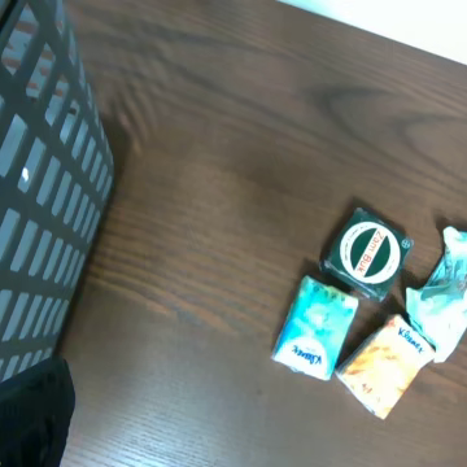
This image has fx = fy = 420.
1. To crop this photo so the soft green-and-white packet @ 441,305 stays in but the mint packet @ 323,309 is cut off, which side should I trim from, left or right?
left
2. A guess about which side of the soft green-and-white packet @ 441,305 the mint packet @ 323,309 is on turned out incorrect. Which side was guessed, left or right?
right
